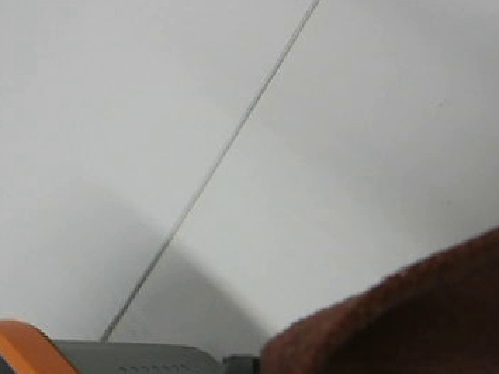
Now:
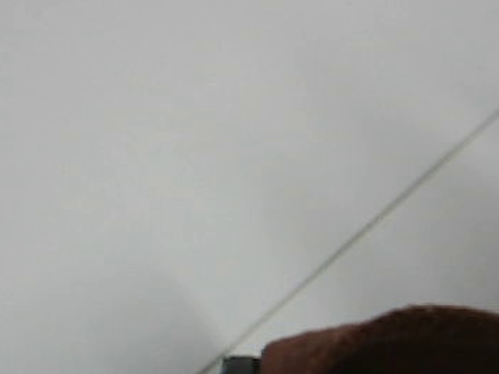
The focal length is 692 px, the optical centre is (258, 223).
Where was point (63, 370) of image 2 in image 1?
[42, 293]
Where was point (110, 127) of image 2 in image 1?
[19, 71]
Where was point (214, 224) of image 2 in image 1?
[131, 133]
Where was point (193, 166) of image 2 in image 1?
[100, 86]
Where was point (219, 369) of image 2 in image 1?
[167, 254]
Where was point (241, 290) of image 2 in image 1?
[167, 183]
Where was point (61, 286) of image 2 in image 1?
[19, 224]
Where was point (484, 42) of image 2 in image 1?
out of view
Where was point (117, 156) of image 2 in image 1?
[33, 96]
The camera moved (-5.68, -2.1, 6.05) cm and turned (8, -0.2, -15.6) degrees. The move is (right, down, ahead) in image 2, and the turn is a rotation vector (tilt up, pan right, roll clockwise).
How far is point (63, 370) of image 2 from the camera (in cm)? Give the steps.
In image 1: (42, 293)
Lens distortion: small
With the camera's turn undone = (42, 293) rotated by (-8, 0.2, 15.6) degrees = (16, 329)
Shift in x = 16 - 63 = -47 px
Pixels from centre = 16 - 258 = -242 px
Depth = (focal length * move right - pixels from centre * move ahead) / shift = (692 * (-5.68) - (-242) * 6.05) / (-47) = (-3930.56 - (-1464.1)) / (-47) = -2466.46 / (-47) = 52.5 cm
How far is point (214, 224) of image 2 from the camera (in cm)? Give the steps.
In image 1: (131, 133)
Lens distortion: small
With the camera's turn undone = (131, 133) rotated by (-8, 0.2, 15.6) degrees = (150, 199)
Shift in x = 150 - 214 = -64 px
Pixels from centre = 150 - 258 = -108 px
Depth = (focal length * move right - pixels from centre * move ahead) / shift = (692 * (-5.68) - (-108) * 6.05) / (-64) = (-3930.56 - (-653.4)) / (-64) = -3277.16 / (-64) = 51.2 cm
